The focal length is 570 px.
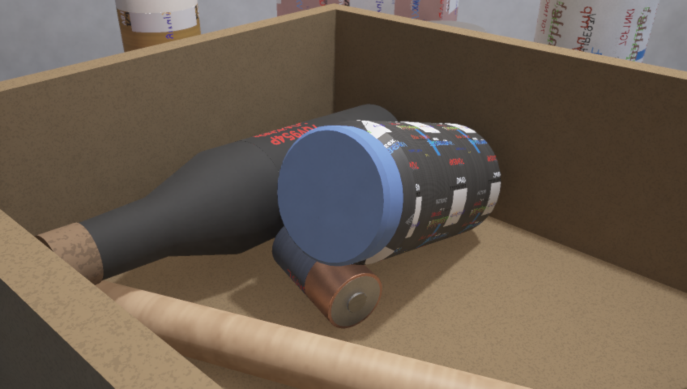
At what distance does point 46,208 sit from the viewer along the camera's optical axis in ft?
0.954

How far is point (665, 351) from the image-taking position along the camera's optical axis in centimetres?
28.2

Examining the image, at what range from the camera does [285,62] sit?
0.387m

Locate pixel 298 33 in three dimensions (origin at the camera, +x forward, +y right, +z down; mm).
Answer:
(387, -31, -109)

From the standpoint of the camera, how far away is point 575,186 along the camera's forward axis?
340 mm

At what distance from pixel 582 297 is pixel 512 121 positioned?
0.112 m

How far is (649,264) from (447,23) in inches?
9.05

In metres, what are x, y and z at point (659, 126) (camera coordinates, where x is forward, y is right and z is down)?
(0.297, 0.165, -0.036)

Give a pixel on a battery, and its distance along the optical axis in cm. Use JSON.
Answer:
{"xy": [330, 284], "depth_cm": 28.0}

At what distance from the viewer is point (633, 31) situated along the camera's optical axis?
14.78 inches

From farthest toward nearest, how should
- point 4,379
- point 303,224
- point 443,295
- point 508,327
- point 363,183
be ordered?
point 443,295, point 508,327, point 303,224, point 363,183, point 4,379

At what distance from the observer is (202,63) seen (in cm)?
33.5

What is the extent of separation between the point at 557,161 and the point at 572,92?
43 millimetres

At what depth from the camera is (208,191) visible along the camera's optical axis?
285mm

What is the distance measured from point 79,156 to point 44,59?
665 millimetres

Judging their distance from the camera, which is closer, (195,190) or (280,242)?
(195,190)

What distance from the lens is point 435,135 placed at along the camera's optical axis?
0.298m

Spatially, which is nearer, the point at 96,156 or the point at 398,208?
the point at 398,208
